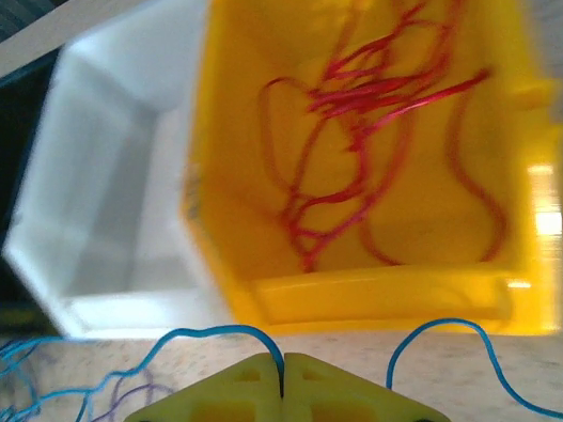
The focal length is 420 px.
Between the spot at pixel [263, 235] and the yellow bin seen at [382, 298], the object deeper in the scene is the spot at pixel [263, 235].
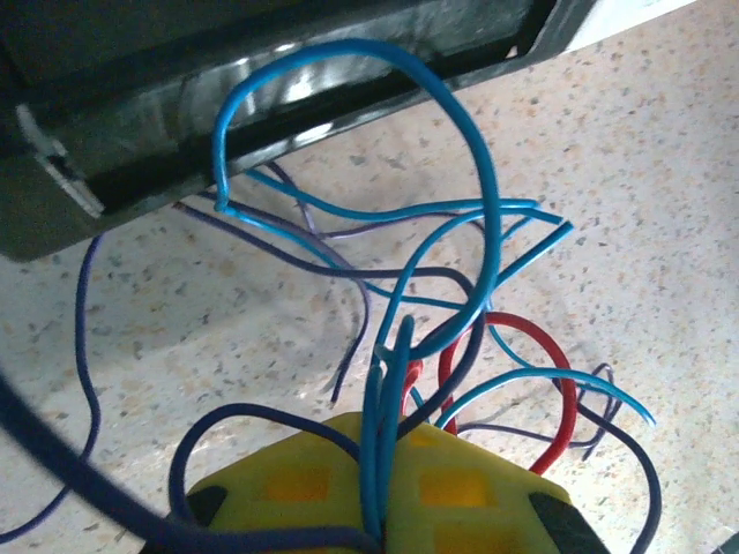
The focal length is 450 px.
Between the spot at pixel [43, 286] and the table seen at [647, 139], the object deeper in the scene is the table seen at [647, 139].
